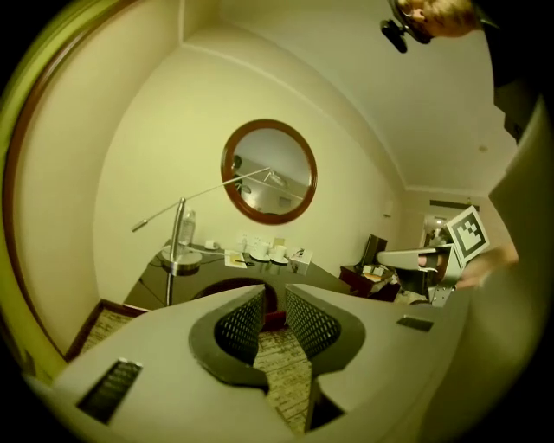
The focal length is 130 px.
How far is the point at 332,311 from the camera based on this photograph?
0.205 feet

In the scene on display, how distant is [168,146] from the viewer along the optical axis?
604mm

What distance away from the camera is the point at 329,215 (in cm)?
126.4

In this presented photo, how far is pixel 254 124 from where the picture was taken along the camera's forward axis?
2.646ft

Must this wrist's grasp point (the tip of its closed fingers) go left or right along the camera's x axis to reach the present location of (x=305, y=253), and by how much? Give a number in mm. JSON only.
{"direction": "right", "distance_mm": 267}

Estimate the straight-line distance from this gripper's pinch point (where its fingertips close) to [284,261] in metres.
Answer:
0.846

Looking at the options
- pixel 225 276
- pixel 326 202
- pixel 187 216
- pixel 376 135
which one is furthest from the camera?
pixel 376 135

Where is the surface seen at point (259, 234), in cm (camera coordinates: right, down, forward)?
(-9.9, 11.3, 95.4)

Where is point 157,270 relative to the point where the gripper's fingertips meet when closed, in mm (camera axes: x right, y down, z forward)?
(-437, 136, 267)

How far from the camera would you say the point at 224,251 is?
80.1 cm

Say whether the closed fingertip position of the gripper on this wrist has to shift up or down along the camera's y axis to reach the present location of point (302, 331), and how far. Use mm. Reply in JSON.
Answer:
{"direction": "down", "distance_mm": 28}

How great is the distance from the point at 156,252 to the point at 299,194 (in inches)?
43.66

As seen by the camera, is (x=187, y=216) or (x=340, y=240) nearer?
(x=187, y=216)

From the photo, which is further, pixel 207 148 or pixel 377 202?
pixel 377 202

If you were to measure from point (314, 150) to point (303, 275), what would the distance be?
3.415 ft

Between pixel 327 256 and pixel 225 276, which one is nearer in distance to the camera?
pixel 225 276

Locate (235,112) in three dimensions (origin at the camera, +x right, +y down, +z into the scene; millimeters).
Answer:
(-254, -740, 745)

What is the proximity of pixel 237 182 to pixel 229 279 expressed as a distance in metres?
0.591

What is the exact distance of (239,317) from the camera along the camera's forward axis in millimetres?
71

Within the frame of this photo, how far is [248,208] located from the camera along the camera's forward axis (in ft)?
2.881

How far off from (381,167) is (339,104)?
4.243ft

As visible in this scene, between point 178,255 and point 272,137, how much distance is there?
963 millimetres

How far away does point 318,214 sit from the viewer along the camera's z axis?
119.3 cm

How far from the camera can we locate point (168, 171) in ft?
2.075

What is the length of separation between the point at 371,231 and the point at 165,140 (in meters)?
2.601

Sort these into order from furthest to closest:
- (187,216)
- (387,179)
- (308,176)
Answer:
(387,179) → (308,176) → (187,216)

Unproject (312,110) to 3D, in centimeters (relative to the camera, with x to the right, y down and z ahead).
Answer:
(38.5, -104.7, 101.4)
